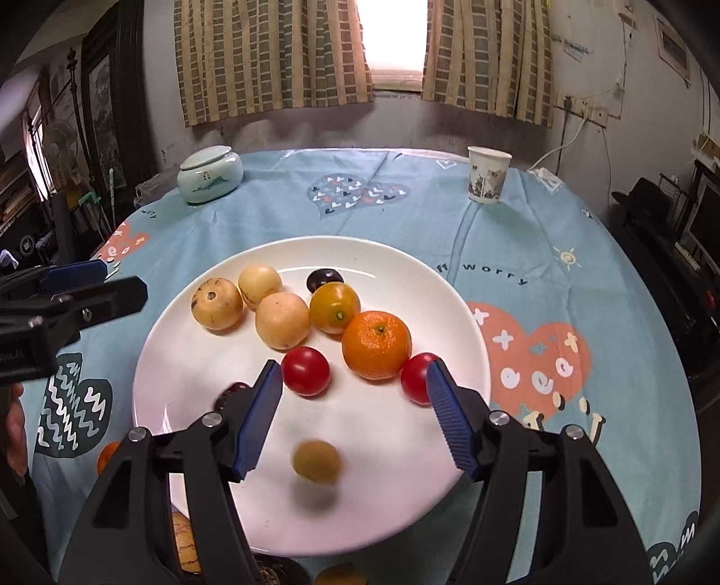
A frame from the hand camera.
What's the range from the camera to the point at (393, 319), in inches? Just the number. 6.9
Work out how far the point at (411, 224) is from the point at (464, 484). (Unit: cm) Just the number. 29.5
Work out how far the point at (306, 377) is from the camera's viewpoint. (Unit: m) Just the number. 0.165
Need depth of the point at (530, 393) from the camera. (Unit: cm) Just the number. 16.8
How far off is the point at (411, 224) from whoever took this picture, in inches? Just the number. 13.5
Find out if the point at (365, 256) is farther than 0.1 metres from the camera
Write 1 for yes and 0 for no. 1
